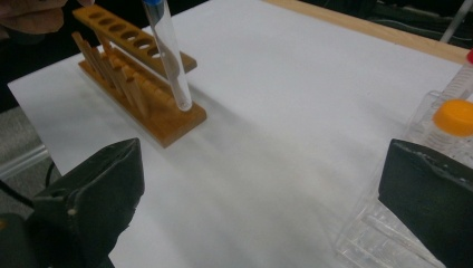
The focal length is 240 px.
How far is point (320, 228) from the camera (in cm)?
21.5
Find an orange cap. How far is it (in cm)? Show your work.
Pixel: (452, 118)
Edges: (452, 99), (452, 134)
Size in pixels = 134 - 99 = 35 px
Actual size: about 2.0 cm
Depth = focal length * actual size / size in pixels = 240 * 2.0 / 35 = 13.7 cm
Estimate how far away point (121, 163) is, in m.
0.070
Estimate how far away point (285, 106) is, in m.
0.321
